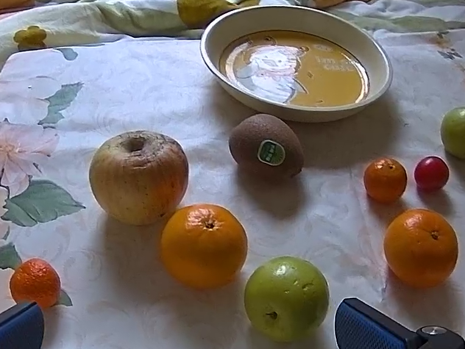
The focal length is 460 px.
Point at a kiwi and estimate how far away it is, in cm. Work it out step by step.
Pixel: (265, 147)
Edges: (231, 133), (304, 159)
Apparent size = √((304 − 231)² + (159 − 133)²) = 77 px
True size ≈ 6.1 cm
Distance from the camera = focal length × true size ÷ apparent size = 460 × 6.1 ÷ 77 = 36.4 cm
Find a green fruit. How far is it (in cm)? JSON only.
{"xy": [285, 296], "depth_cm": 25.4}
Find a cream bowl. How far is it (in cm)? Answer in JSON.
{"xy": [237, 23], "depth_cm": 48.7}
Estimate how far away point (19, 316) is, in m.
0.125
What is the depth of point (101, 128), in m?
0.412
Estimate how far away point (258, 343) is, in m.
0.283
